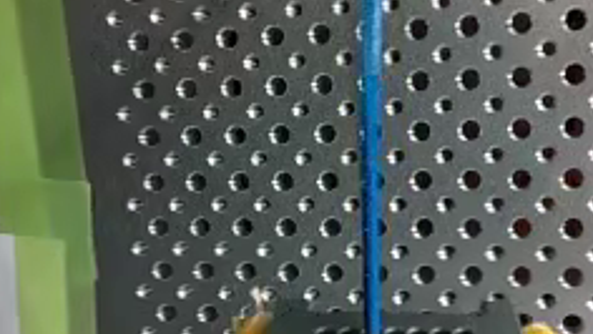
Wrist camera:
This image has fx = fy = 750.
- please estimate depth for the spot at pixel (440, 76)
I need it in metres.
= 0.302
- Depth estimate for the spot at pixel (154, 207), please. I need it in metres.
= 0.348
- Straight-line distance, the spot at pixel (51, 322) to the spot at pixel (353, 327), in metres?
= 0.291
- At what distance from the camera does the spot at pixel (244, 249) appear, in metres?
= 0.336
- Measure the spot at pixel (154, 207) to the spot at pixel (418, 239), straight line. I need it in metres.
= 0.120
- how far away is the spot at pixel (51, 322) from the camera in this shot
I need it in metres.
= 0.373
